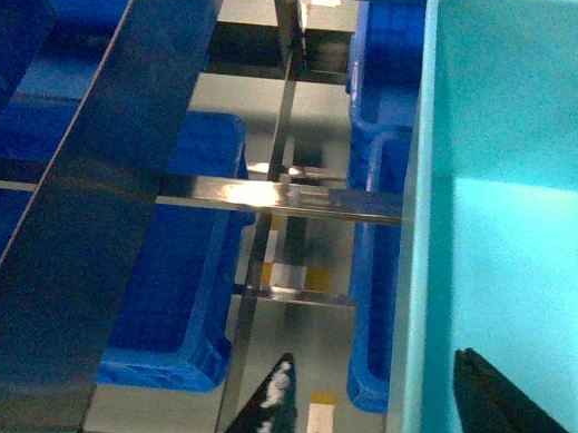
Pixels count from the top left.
would 2.3 inches of forward travel leave the gripper short of the turquoise bin at (542,245)
Write 1 for yes and 0 for no.
=> 1
Lateral offset, tool tip to the turquoise bin at (542,245)? Use inches. Round it. Answer in a sentence.
=> The lateral offset of the turquoise bin at (542,245) from the gripper fingertips is 4 inches right.
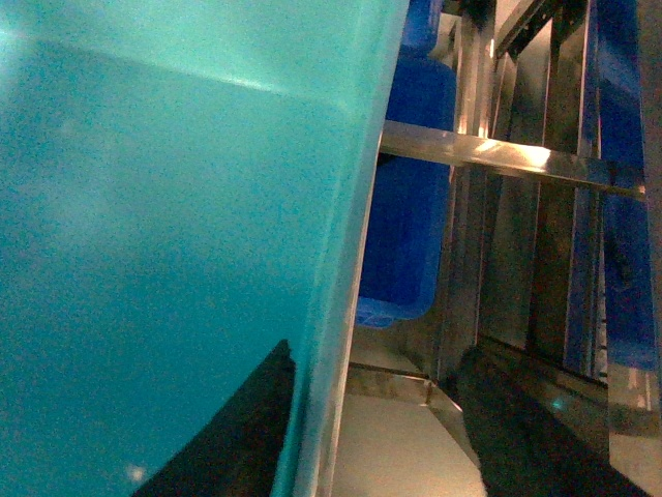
would 3 inches of forward travel leave the gripper short of the turquoise bin at (189,142)
Write 1 for yes and 0 for no.
=> 1
Lateral offset, tool tip to the turquoise bin at (189,142)? Use inches. Round it. Answer in a sentence.
=> The lateral offset of the turquoise bin at (189,142) from the gripper fingertips is 3 inches left.
